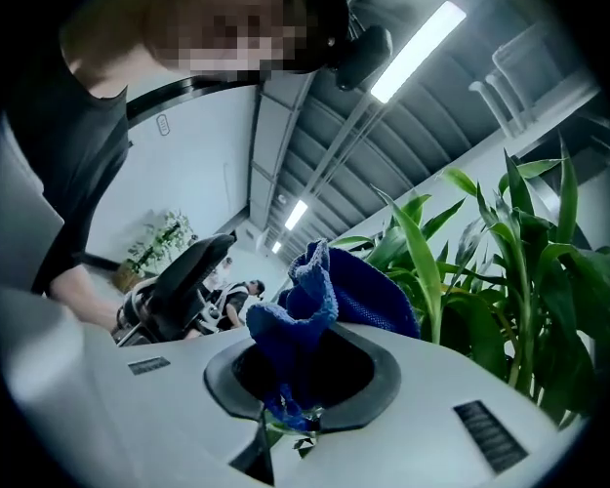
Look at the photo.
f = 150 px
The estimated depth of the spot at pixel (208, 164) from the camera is 2.37 metres.
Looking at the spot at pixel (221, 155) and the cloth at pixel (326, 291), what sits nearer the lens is the cloth at pixel (326, 291).
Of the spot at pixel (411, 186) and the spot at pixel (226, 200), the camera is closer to the spot at pixel (411, 186).
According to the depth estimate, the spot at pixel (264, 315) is 0.09 metres from the camera.
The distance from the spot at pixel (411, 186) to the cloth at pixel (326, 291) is 2.57 metres.
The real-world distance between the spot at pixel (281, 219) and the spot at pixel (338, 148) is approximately 3.12 metres.
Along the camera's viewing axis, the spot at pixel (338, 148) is 2.17 metres out.
